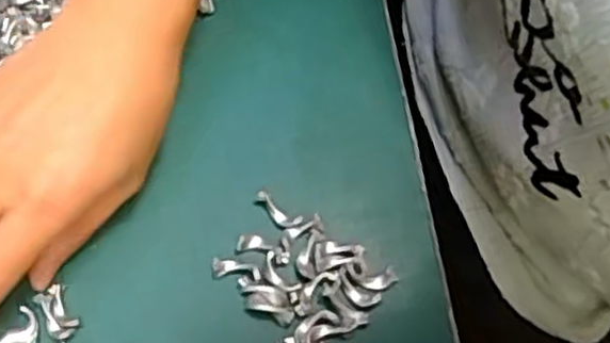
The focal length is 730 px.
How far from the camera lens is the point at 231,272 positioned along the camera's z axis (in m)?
0.292

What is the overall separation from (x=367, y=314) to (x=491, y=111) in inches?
4.70

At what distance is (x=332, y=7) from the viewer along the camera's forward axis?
347 millimetres

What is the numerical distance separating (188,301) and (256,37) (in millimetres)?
123

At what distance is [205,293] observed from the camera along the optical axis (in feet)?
0.955

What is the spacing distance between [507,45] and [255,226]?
0.140 m

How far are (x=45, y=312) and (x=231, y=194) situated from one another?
8.7 cm

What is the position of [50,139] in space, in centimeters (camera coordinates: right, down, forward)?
(-8.8, -1.1, 24.1)

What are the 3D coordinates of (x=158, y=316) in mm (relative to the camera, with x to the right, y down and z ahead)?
(-58, 56, 285)

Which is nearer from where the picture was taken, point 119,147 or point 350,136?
point 119,147

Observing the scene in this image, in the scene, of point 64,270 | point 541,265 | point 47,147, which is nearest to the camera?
point 47,147

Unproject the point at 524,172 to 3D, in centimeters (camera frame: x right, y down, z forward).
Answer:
(9.0, -0.1, 33.1)

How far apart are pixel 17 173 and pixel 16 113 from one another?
22mm

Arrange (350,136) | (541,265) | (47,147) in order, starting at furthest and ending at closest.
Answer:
1. (541,265)
2. (350,136)
3. (47,147)

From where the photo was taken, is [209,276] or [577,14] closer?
[577,14]

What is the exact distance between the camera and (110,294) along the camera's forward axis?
0.283m

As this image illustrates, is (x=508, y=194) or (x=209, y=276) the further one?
(x=508, y=194)

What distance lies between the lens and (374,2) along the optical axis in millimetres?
352

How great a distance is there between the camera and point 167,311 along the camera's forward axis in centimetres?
28.6

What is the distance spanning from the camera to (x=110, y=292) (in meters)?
0.283

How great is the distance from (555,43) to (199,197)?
145 mm

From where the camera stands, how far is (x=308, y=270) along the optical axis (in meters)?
0.295

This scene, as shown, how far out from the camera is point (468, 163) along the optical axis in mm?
421
